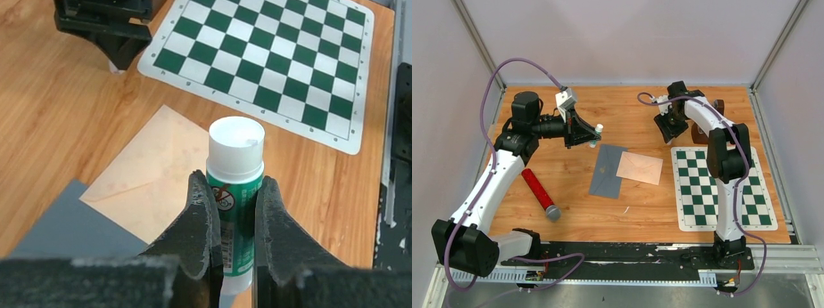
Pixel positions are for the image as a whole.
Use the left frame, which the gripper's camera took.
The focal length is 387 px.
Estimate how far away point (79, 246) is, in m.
0.397
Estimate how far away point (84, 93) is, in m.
0.486
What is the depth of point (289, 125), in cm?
54.7
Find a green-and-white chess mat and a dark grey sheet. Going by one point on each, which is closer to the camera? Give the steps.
Green-and-white chess mat: pixel (269, 45), depth ≈ 61.4 cm
Dark grey sheet: pixel (66, 230), depth ≈ 40.1 cm
Depths: 40.1 < 61.4
Closer: dark grey sheet
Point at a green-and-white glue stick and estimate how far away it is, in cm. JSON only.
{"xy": [237, 174], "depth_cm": 12.1}
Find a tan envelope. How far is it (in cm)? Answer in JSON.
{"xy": [149, 179], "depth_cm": 45.1}
